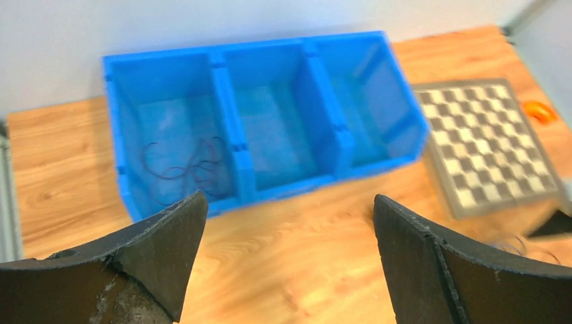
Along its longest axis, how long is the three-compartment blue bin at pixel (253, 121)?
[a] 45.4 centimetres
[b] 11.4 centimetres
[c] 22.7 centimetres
a
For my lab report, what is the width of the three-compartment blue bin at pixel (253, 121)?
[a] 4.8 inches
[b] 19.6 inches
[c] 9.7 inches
c
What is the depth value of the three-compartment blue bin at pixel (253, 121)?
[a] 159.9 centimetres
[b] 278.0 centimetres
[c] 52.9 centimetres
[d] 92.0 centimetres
c
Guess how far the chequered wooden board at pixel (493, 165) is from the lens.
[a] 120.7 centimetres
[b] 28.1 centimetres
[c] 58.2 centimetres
c
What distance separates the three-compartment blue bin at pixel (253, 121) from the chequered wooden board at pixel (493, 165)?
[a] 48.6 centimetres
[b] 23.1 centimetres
a
